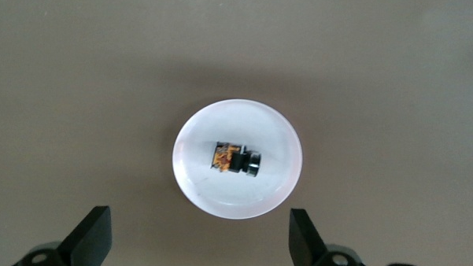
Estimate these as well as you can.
- Should the end effector go left or right so it's aligned with the plate @ x=229, y=194?
- Right.
- Along the line the hand is pointing, how far ahead of the fingertips does the plate @ x=229, y=194 lie?
- Roughly 29.2 centimeters.
